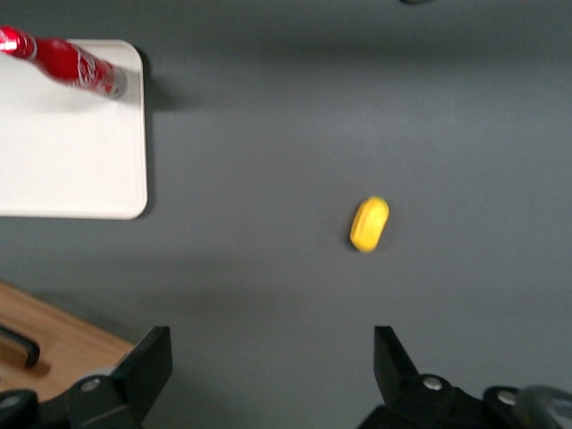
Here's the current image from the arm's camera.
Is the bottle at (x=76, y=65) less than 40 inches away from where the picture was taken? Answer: Yes.
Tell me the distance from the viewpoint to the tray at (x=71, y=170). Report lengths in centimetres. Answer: 54.2 centimetres.
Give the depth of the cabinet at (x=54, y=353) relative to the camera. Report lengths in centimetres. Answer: 48.5 centimetres.
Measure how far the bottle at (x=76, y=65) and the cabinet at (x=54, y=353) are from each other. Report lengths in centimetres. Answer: 39.3 centimetres.
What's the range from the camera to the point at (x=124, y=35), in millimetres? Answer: 513 millimetres.
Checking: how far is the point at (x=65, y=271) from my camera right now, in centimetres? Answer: 56.8 centimetres.
